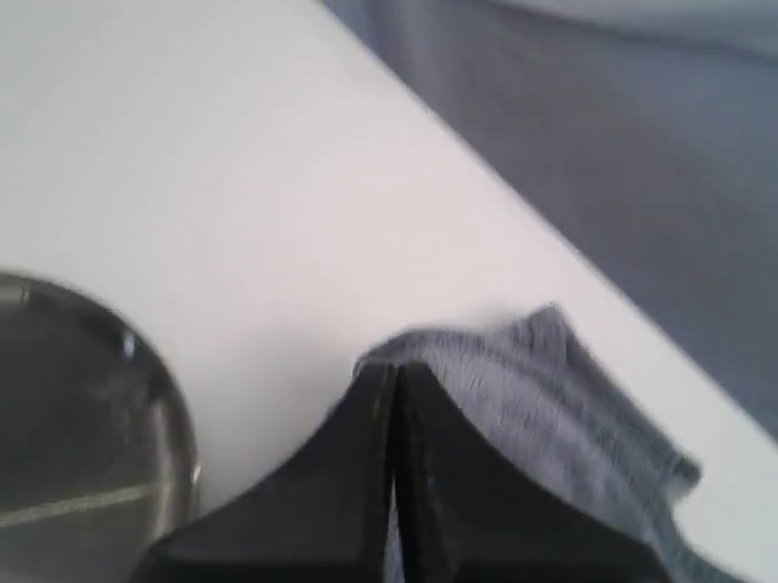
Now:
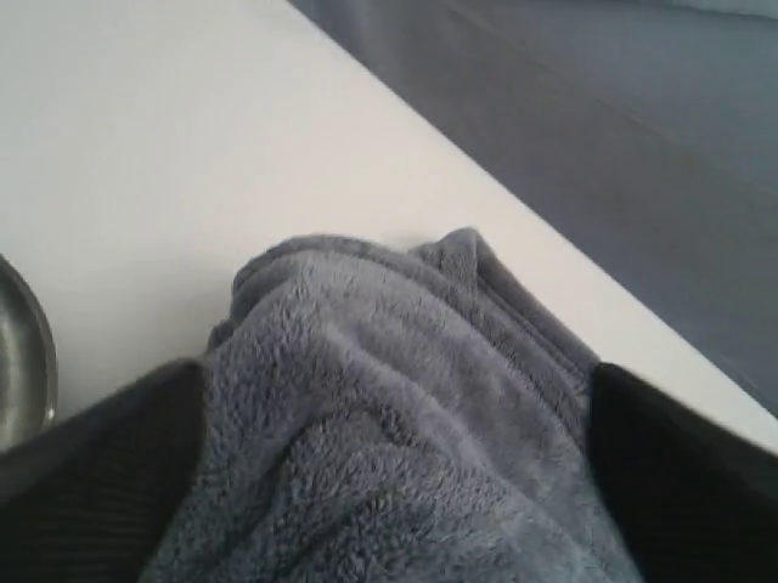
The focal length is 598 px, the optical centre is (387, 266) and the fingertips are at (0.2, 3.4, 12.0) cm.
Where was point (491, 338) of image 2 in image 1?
[595, 435]
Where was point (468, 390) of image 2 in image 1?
[577, 490]
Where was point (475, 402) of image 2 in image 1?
[583, 501]
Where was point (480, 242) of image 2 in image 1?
[565, 324]
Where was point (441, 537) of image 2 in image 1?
out of view
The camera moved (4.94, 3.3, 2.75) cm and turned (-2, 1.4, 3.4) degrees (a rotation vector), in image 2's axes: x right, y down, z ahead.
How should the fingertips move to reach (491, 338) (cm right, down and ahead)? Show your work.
Same point in image 1: (595, 435)
Lens distortion: small
With the camera's turn undone = (595, 435) rotated by (2, -1.4, -3.4) degrees = (586, 399)
Shift in x = 586 - 491 = 95 px
Pixels from centre = 586 - 387 = 199 px
Depth = (focal length · move right - pixels from centre · move ahead) / shift = (598 · 4.94 - 199 · 2.75) / 95 = (2954.12 - 547.25) / 95 = 2406.87 / 95 = 25.3 cm
Right of the camera = (x - centre x) · depth / focal length = (491 - 387) · 25.3 / 598 = 4.4 cm
Down from the camera = (y - centre y) · depth / focal length = (338 - 266) · 25.3 / 598 = 3.0 cm
Offset = (right, down, depth) - fingertips = (4.4, 3.0, 25.3) - (0.2, 3.4, 12.0) = (4.2, -0.4, 13.3) cm
Would the fingertips close on that exact spot? no
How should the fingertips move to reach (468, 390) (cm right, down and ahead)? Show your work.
Same point in image 1: (577, 490)
Lens distortion: small
With the camera's turn undone = (577, 490) rotated by (2, -1.4, -3.4) degrees = (571, 454)
Shift in x = 571 - 468 = 103 px
Pixels from centre = 571 - 387 = 184 px
Depth = (focal length · move right - pixels from centre · move ahead) / shift = (598 · 4.94 - 184 · 2.75) / 103 = (2954.12 - 506) / 103 = 2448.12 / 103 = 23.8 cm
Right of the camera = (x - centre x) · depth / focal length = (468 - 387) · 23.8 / 598 = 3.2 cm
Down from the camera = (y - centre y) · depth / focal length = (390 - 266) · 23.8 / 598 = 4.9 cm
Offset = (right, down, depth) - fingertips = (3.2, 4.9, 23.8) - (0.2, 3.4, 12.0) = (3.0, 1.5, 11.8) cm
Would the fingertips close on that exact spot? no
